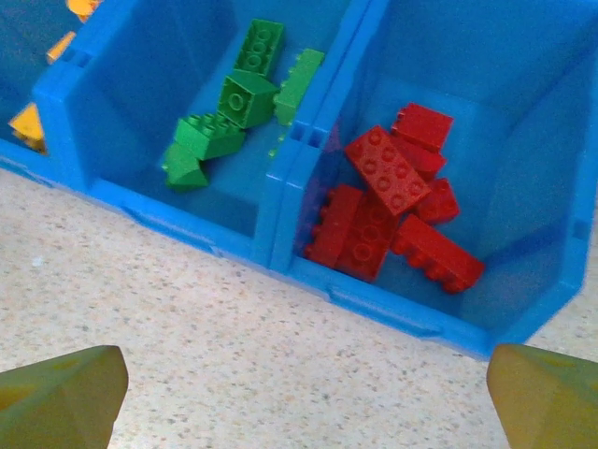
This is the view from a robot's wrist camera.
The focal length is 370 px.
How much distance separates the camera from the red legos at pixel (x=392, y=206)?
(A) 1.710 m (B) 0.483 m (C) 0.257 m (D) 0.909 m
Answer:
C
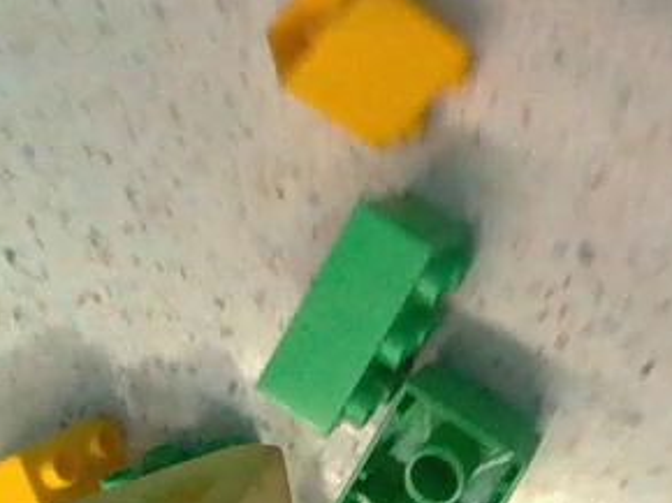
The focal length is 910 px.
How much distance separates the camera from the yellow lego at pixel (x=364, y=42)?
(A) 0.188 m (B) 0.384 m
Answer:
A
